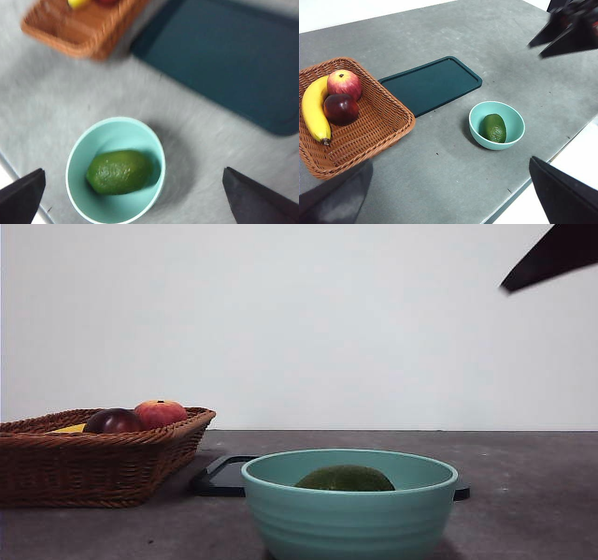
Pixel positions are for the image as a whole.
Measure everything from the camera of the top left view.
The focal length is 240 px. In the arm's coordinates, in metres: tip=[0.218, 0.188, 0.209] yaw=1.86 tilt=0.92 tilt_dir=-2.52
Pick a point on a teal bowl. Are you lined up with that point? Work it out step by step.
Teal bowl: pixel (78, 166)
Spot straight below the gripper: (195, 213)
Gap right in the picture: about -0.125 m
Gap up in the picture: about 0.052 m
Picture right, in the arm's axes = (cos(yaw), sin(yaw)) = (cos(1.86), sin(1.86)) = (-0.285, 0.958)
Picture up, in the arm's axes = (-sin(yaw), cos(yaw)) = (-0.958, -0.285)
Move = gap right * picture right + gap up * picture up = -0.125 * (-0.285, 0.958) + 0.052 * (-0.958, -0.285) = (-0.014, -0.135) m
Goal = tip + move = (0.218, 0.188) + (-0.014, -0.135) = (0.204, 0.053) m
Distance to move = sqrt((-0.014)^2 + (-0.135)^2) = 0.136 m
Lined up (within 0.02 m)? 0.136 >= 0.02, so no
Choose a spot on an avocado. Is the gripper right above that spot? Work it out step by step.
Avocado: pixel (119, 171)
Spot straight below the gripper: (195, 213)
Gap right in the picture: about -0.068 m
Gap up in the picture: about 0.040 m
Picture right, in the arm's axes = (cos(yaw), sin(yaw)) = (cos(1.86), sin(1.86)) = (-0.285, 0.958)
Picture up, in the arm's axes = (-sin(yaw), cos(yaw)) = (-0.958, -0.285)
Move = gap right * picture right + gap up * picture up = -0.068 * (-0.285, 0.958) + 0.040 * (-0.958, -0.285) = (-0.019, -0.077) m
Goal = tip + move = (0.218, 0.188) + (-0.019, -0.077) = (0.199, 0.111) m
Distance to move = sqrt((-0.019)^2 + (-0.077)^2) = 0.079 m
Lined up (within 0.02 m)? 0.079 >= 0.02, so no
